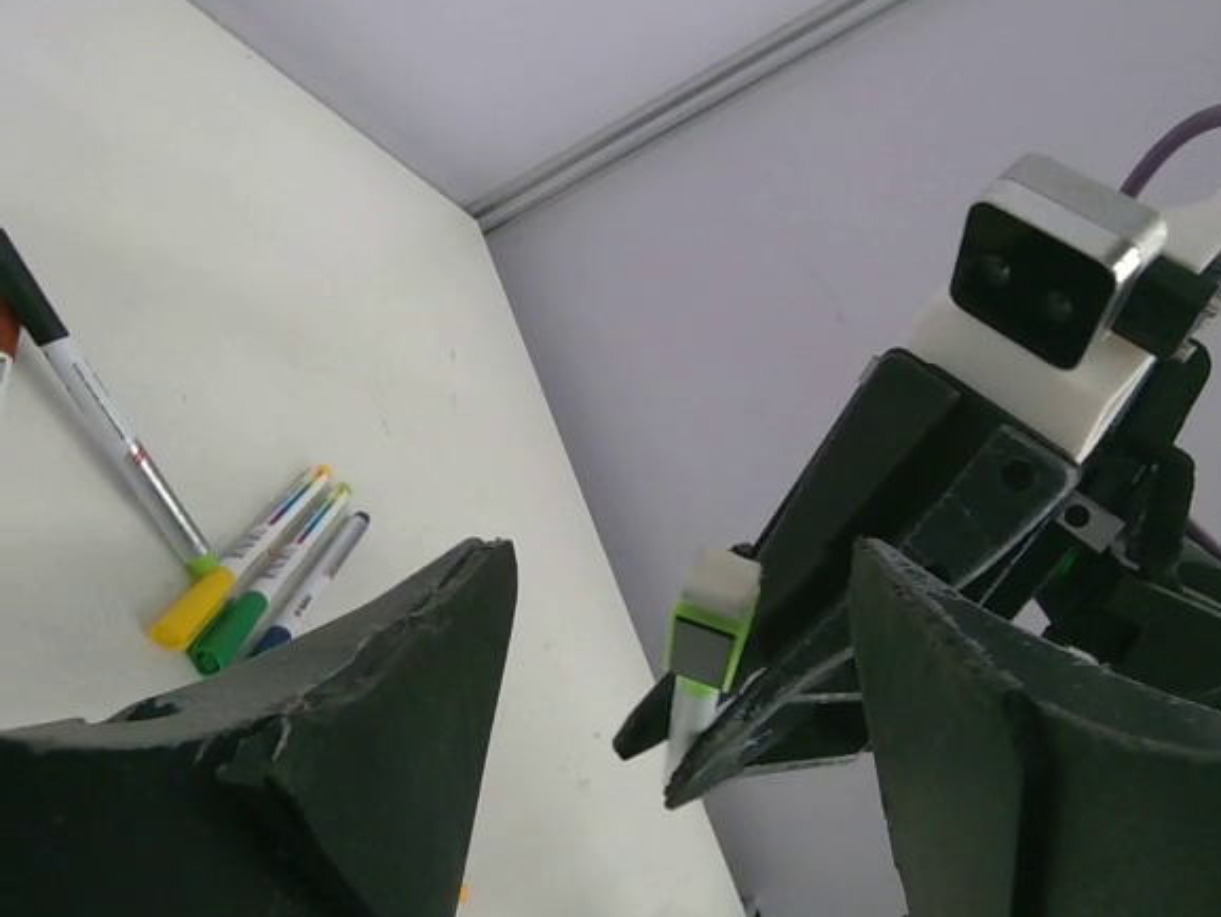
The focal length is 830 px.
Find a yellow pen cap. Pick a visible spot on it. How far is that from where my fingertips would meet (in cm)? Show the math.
Where the fingertips would meet: pixel (677, 556), depth ≈ 14.9 cm
Yellow pen cap: pixel (199, 605), depth ≈ 31.1 cm
Forward = object depth - fingertip depth = 31.1 - 14.9 = 16.2 cm
Right of the fingertips ≈ -18.1 cm
Down from the fingertips ≈ 3.8 cm
Total distance = √(forward² + right² + down²) = √(16.2² + (-18.1)² + 3.8²) = 24.6 cm
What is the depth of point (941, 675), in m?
0.095
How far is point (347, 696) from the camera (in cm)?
7.9
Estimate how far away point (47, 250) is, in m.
0.329
